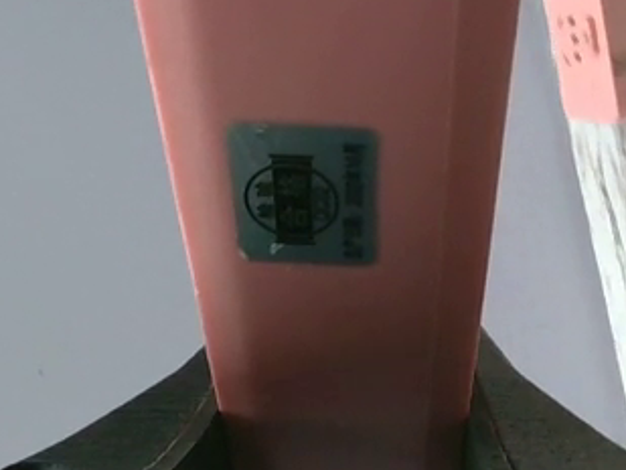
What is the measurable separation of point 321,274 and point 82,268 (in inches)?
25.77

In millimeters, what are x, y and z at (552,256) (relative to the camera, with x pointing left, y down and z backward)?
(-209, 19, -677)

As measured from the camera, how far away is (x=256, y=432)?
103 millimetres

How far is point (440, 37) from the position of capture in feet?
0.22

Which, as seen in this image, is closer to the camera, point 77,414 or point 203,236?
point 203,236

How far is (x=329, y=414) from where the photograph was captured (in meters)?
0.10

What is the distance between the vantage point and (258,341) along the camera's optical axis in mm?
92

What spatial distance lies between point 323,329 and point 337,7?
0.127 feet

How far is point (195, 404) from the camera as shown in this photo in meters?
0.10

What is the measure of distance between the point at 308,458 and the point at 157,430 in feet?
0.08

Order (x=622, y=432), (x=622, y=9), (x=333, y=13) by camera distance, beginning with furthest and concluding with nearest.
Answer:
(x=622, y=432) → (x=622, y=9) → (x=333, y=13)

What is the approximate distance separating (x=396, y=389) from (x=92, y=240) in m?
0.64

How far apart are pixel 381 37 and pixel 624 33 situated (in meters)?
0.20

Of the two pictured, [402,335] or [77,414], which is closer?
[402,335]

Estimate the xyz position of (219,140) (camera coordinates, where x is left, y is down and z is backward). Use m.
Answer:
(0.008, -0.009, -0.075)

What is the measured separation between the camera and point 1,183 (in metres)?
0.71

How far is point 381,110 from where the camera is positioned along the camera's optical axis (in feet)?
0.23

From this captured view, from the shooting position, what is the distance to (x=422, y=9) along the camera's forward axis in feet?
0.21

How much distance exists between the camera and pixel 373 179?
7.6 centimetres

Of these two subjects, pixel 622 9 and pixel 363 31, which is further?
pixel 622 9

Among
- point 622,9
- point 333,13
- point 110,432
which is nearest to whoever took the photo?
point 333,13

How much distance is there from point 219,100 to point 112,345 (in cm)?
66.1

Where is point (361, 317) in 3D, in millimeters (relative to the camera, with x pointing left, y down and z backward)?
(-6, 9, -88)
